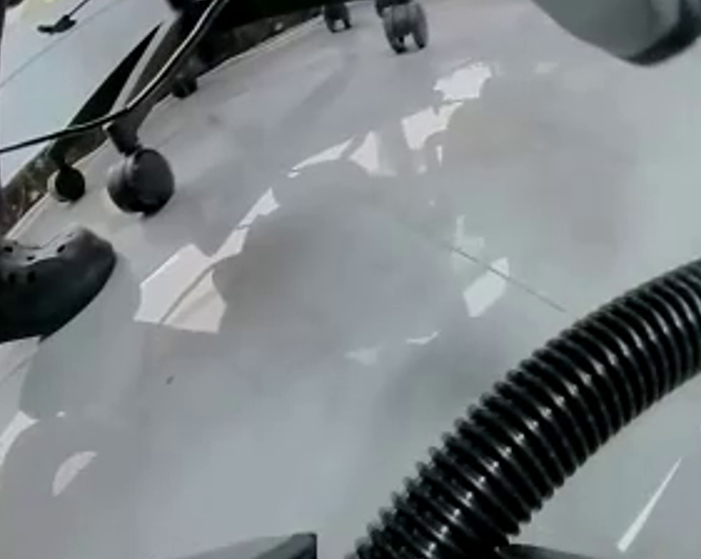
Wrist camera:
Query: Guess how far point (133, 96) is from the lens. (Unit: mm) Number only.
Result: 401
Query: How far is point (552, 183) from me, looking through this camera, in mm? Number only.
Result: 224
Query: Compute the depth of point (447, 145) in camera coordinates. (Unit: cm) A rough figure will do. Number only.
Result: 29
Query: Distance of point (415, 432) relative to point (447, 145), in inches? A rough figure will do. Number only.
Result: 9
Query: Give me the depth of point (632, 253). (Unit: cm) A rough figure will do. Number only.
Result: 17
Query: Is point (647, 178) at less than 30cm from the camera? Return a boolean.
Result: True
